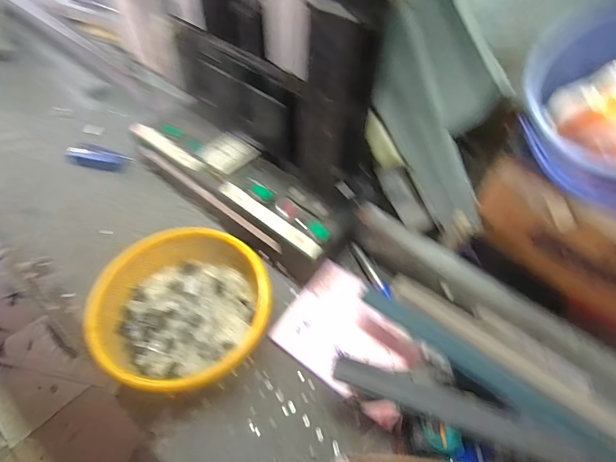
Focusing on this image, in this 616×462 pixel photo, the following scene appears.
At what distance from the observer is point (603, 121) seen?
359 mm

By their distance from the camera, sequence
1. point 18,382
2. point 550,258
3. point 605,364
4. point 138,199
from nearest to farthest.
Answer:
point 605,364
point 550,258
point 138,199
point 18,382

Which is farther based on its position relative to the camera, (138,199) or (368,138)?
(138,199)

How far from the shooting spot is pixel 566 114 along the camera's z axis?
16.30 inches

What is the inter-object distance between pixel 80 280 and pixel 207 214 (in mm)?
232

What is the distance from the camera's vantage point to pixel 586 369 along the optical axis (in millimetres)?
462

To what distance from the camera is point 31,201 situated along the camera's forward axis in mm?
685

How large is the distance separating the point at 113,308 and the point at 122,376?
0.372 ft

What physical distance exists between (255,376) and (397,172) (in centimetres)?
37.8

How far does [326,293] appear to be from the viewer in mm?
592

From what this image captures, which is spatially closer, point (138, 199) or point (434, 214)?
point (434, 214)

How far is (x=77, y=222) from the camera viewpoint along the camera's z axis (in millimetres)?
660

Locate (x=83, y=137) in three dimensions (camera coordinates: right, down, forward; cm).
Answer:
(-48.4, -20.0, 78.9)

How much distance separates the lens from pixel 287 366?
20.50 inches

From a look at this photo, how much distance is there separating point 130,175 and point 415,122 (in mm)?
523

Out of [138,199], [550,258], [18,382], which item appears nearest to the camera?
[550,258]

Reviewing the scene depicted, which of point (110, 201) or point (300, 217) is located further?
point (110, 201)

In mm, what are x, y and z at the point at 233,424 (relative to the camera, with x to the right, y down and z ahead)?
(-94, 246, 467)

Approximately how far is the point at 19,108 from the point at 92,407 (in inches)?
38.79

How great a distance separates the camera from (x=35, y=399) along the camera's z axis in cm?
132.6

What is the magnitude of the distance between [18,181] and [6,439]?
103.7 centimetres

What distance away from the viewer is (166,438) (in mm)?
455

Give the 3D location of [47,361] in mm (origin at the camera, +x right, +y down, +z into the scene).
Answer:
(-991, 498, 1397)
